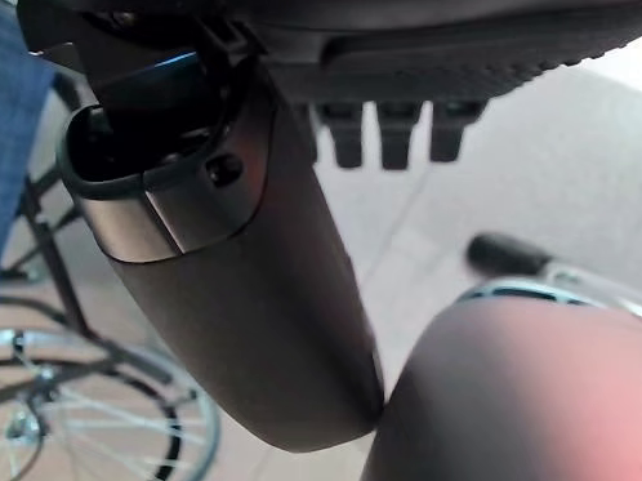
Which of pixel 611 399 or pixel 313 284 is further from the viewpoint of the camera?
pixel 611 399

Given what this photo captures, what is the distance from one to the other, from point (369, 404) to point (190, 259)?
0.190 feet

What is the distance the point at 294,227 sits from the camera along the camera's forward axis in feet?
0.220

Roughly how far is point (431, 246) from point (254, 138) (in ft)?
1.869

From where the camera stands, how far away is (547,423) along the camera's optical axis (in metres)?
0.069

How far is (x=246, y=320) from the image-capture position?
7.2 cm

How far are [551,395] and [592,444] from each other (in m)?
0.011

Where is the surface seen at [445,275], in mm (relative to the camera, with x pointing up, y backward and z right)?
(-54, -592, 194)

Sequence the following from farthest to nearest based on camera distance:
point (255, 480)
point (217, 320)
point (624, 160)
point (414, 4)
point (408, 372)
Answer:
point (255, 480) → point (624, 160) → point (408, 372) → point (217, 320) → point (414, 4)

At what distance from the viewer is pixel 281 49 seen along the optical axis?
0.056 m

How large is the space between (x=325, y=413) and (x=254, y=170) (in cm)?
5.9

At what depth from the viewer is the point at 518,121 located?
54.9 centimetres

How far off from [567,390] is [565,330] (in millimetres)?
19

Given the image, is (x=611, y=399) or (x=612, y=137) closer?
(x=611, y=399)

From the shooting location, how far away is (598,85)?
0.516 meters

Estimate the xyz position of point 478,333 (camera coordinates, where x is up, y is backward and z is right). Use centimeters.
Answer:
(-2.3, -9.4, 3.9)

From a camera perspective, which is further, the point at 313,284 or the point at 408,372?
the point at 408,372

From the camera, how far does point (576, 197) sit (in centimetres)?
52.6

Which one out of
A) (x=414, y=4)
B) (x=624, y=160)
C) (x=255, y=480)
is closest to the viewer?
(x=414, y=4)

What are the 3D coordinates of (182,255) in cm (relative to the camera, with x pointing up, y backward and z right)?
(-0.2, -6.3, -2.2)

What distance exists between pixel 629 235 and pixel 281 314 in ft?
2.025

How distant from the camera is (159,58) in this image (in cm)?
5.6

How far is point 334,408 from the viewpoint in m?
0.089
